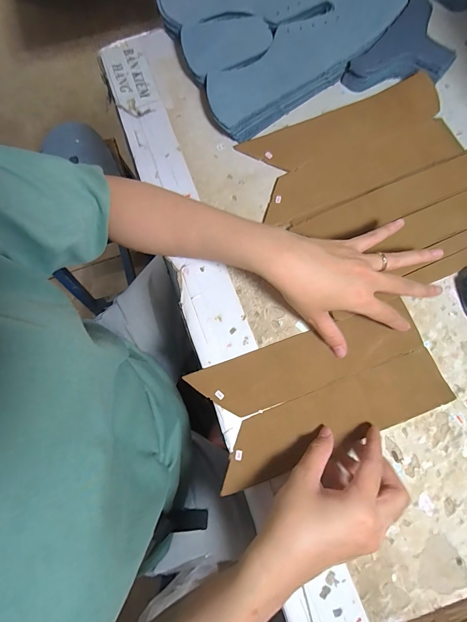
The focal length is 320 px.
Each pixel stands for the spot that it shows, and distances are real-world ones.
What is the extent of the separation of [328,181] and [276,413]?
253 mm

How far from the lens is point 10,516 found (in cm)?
15.8

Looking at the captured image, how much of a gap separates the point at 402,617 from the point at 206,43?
0.608 meters

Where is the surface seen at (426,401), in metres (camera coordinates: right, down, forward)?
(0.185, 0.086, 0.326)

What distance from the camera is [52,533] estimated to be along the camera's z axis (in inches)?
6.84

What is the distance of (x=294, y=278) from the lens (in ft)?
0.902

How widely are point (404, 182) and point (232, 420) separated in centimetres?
31.1

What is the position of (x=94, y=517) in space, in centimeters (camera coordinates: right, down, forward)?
(-8.2, 12.1, 19.4)

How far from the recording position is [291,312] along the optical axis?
33.9 centimetres

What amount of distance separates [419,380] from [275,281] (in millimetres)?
178

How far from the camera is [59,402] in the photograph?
190 millimetres

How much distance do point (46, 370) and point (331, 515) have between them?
218 mm

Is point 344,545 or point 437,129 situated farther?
point 437,129

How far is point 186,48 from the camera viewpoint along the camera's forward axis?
36.3cm

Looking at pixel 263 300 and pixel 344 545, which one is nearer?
pixel 344 545

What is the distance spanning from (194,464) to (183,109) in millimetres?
485

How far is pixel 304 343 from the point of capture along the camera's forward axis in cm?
33.2

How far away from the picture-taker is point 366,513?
0.244 meters

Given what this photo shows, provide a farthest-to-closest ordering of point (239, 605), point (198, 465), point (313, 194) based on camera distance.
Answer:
point (198, 465) → point (313, 194) → point (239, 605)

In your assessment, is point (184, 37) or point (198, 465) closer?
point (184, 37)

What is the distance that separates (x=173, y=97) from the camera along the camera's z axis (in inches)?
15.09

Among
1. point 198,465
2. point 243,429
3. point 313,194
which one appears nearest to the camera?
point 243,429

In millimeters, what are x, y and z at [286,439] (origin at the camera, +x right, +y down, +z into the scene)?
(49, 119, 312)
